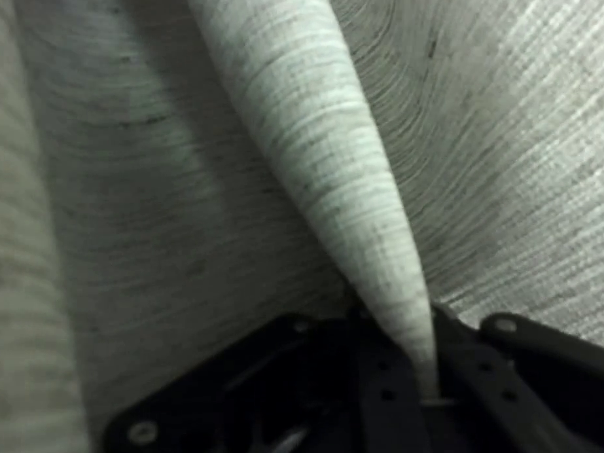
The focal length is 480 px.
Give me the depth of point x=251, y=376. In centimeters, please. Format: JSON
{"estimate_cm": 10.1}
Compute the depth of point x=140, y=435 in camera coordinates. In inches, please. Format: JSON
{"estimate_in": 3.3}
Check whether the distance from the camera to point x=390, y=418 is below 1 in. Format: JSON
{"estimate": false}
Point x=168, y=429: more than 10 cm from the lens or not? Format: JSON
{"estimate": false}
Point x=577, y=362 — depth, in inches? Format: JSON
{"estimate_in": 4.2}
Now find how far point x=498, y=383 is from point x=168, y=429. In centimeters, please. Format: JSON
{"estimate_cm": 6.2}
